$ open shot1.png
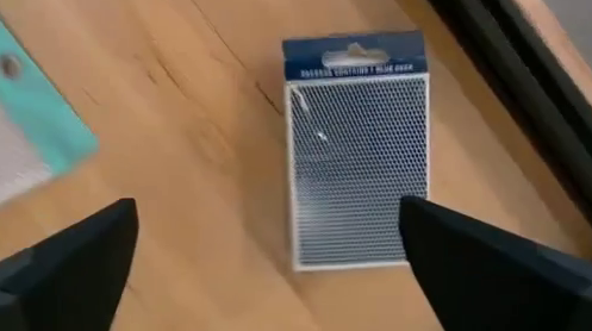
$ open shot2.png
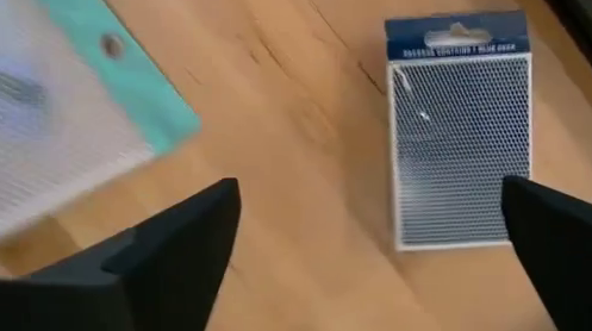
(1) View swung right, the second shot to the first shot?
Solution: yes
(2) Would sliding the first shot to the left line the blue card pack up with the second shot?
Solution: no
